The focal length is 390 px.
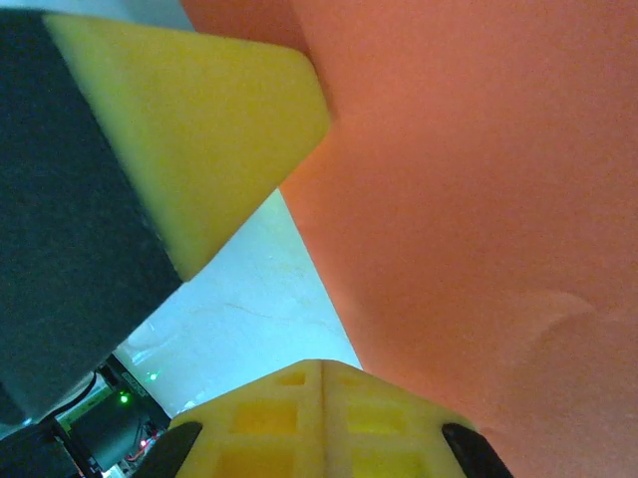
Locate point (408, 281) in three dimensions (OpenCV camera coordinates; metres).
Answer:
(0.019, 0.009, 0.081)

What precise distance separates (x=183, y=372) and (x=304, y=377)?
0.672 ft

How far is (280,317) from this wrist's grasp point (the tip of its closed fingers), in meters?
0.036

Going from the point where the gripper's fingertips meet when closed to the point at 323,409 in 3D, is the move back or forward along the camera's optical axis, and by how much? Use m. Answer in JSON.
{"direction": "back", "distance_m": 0.026}

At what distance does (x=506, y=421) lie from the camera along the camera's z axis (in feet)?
0.267

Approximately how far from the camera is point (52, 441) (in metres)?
0.364

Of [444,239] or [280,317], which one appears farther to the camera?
[280,317]

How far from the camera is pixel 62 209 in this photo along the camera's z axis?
0.046 metres

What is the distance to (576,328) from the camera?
6.1cm

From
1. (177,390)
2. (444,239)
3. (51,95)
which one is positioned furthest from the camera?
(177,390)

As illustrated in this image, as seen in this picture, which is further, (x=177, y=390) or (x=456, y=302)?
(x=177, y=390)

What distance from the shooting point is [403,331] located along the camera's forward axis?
0.089m

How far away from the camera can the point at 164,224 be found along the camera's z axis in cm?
5.1

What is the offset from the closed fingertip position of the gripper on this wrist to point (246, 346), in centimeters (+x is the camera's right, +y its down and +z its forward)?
(-3.0, 1.0, 6.4)

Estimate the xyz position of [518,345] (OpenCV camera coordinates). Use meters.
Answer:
(0.036, 0.019, 0.070)

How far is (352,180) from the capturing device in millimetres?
78

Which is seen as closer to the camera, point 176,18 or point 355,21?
point 355,21

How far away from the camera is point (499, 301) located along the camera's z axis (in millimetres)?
69

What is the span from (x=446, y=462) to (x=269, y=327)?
0.089m

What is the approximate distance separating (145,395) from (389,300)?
0.406 metres

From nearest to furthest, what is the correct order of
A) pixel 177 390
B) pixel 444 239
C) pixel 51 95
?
pixel 51 95 → pixel 444 239 → pixel 177 390

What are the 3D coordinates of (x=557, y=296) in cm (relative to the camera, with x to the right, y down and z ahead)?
(3.8, 0.9, 6.1)

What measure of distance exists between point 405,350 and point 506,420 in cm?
2.5

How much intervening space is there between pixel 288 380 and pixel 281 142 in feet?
0.156

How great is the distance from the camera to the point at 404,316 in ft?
0.284

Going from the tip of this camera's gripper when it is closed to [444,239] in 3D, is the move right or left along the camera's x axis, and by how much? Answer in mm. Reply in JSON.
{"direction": "right", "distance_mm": 21}

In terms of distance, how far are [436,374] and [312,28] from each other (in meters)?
0.076
